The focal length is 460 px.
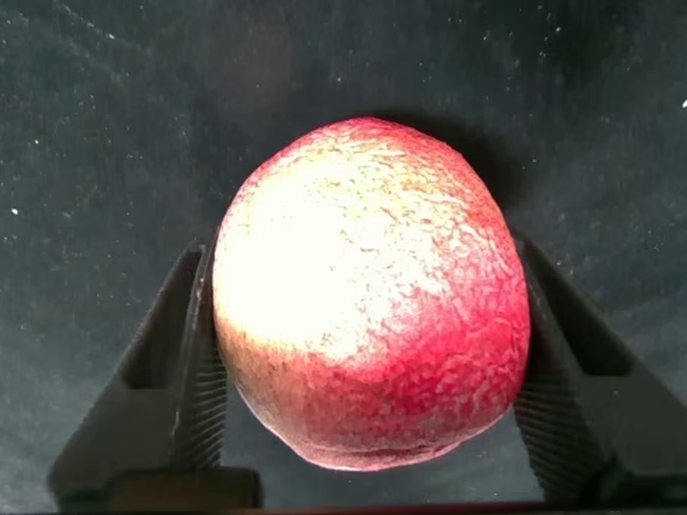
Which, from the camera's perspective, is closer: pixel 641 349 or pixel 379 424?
pixel 379 424

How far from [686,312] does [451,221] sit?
0.430 ft

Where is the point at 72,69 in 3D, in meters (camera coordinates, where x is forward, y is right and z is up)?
(0.101, -0.062, 0.043)

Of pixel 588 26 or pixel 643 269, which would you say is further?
pixel 643 269

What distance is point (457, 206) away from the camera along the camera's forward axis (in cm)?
7.9

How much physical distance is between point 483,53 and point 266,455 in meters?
0.175

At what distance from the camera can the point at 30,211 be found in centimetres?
12.2

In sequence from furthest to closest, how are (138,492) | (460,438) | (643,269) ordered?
1. (643,269)
2. (460,438)
3. (138,492)

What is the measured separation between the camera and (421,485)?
0.220 meters

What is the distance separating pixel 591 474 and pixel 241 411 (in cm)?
13.8

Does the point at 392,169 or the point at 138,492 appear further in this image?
the point at 392,169

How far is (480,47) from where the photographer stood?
106mm

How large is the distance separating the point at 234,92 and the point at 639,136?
0.102 m

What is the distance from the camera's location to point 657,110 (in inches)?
4.62

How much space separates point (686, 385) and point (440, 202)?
0.556 ft

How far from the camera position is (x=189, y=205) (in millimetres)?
124

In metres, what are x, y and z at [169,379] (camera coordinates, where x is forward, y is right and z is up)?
(0.076, -0.029, -0.020)

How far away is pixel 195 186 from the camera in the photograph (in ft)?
0.397

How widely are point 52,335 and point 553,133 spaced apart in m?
0.165

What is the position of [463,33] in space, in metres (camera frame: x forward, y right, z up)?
(0.103, 0.026, 0.050)

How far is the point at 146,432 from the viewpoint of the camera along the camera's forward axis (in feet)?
0.217

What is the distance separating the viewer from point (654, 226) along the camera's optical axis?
13.8 cm

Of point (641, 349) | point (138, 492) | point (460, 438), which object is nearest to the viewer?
point (138, 492)
